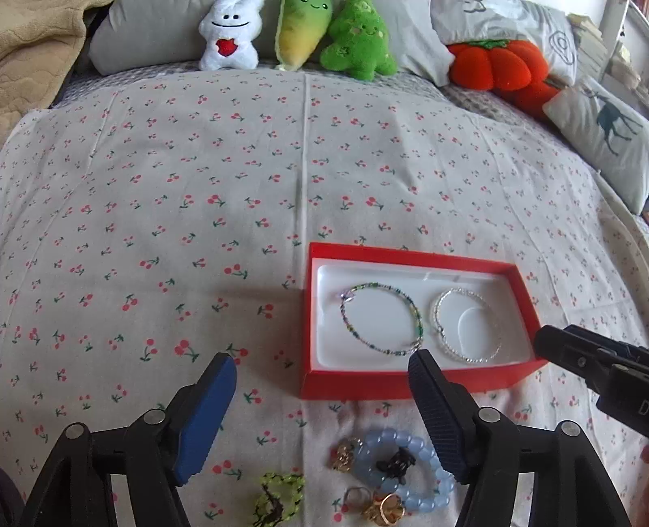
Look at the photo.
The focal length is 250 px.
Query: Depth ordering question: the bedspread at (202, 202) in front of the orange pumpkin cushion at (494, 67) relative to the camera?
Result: yep
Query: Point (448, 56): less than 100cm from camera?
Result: yep
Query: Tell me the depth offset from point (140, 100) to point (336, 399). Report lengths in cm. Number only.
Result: -13.3
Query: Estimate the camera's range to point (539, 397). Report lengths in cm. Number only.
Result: 19.9
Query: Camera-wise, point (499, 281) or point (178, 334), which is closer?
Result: point (178, 334)
